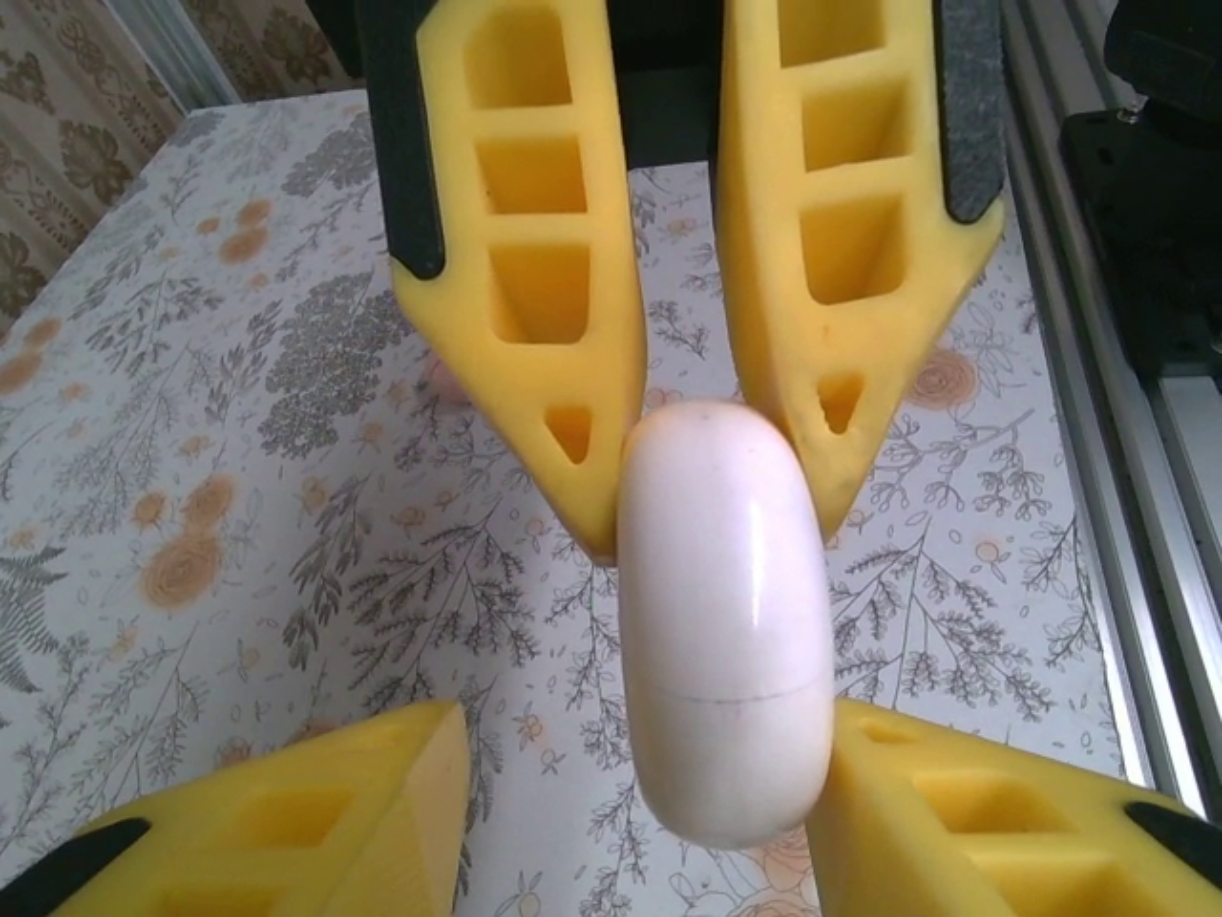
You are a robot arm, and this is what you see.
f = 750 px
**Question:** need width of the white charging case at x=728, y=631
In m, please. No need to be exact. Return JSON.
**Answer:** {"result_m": 0.02}

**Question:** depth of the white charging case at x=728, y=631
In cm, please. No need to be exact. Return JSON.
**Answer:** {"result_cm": 6}

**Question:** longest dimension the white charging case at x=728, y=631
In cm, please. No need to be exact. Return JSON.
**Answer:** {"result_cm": 4}

